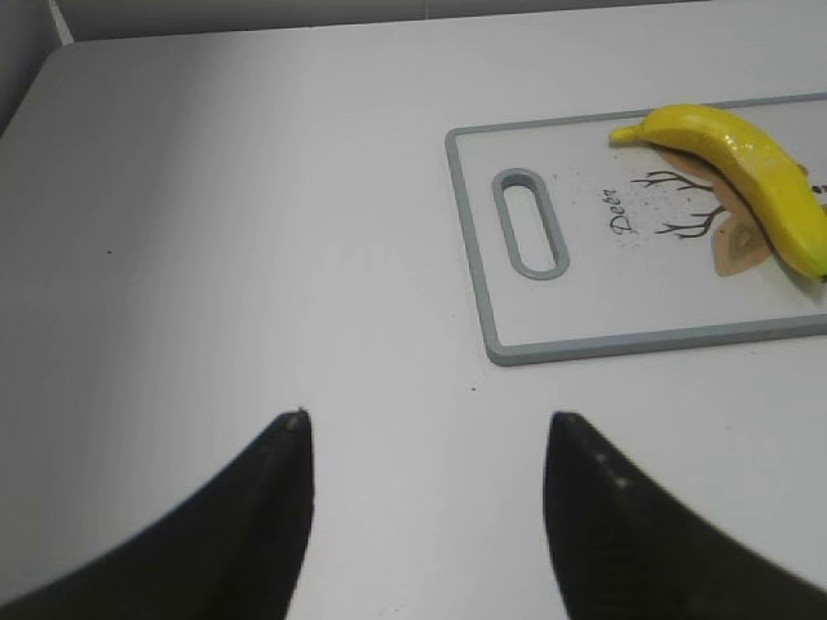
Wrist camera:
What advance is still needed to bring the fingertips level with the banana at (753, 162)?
34.6 centimetres.
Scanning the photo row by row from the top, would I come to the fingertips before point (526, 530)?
Yes.
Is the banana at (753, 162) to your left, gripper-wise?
No.
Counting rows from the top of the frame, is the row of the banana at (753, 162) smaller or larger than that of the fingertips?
Smaller.
